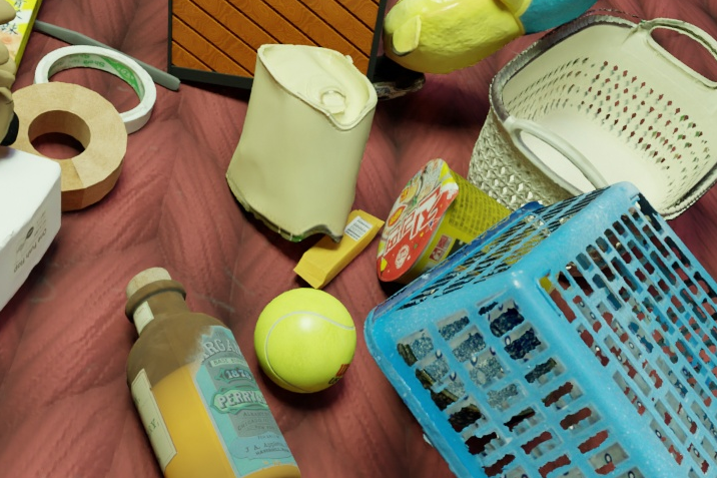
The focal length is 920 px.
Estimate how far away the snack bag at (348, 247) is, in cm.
69.1
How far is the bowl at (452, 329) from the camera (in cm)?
62.1
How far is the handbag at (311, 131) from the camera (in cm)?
68.0
